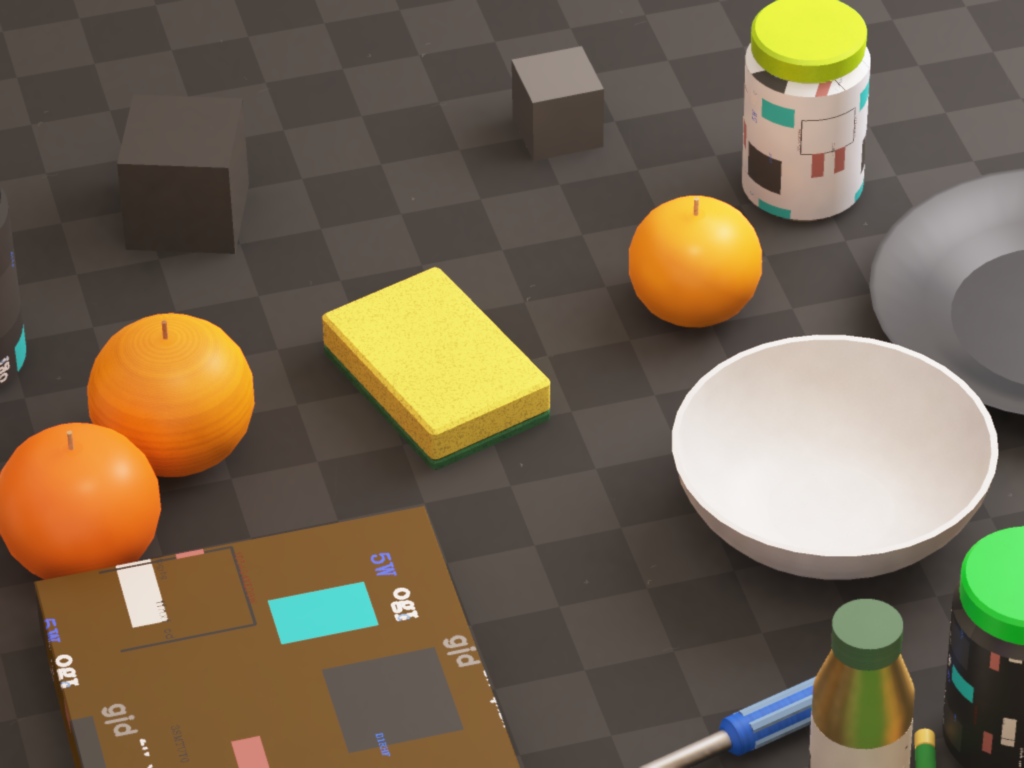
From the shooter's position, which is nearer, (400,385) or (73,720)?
(73,720)

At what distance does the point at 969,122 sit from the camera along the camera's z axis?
2.21m

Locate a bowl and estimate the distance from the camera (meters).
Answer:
(834,455), 2.010 meters

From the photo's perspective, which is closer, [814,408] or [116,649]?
[116,649]

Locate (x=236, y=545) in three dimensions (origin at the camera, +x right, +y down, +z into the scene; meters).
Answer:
(-0.129, 0.076, 1.928)

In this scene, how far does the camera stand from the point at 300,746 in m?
1.83

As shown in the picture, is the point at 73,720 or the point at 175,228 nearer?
the point at 73,720

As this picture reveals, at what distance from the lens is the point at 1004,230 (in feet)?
6.98

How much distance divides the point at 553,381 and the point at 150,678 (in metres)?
0.30

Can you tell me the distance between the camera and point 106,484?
6.280ft

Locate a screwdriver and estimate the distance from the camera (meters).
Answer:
[747,728], 1.858 meters

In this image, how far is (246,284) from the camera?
2.12 metres

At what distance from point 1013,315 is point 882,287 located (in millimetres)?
69

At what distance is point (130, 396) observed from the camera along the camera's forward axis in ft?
6.45

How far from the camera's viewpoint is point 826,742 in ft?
5.81

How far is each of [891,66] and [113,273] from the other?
446 mm

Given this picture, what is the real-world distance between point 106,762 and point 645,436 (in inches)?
13.73

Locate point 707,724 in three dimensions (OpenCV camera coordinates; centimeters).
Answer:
(8.9, 15.6, 188.4)

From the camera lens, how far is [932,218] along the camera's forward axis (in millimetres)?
2121
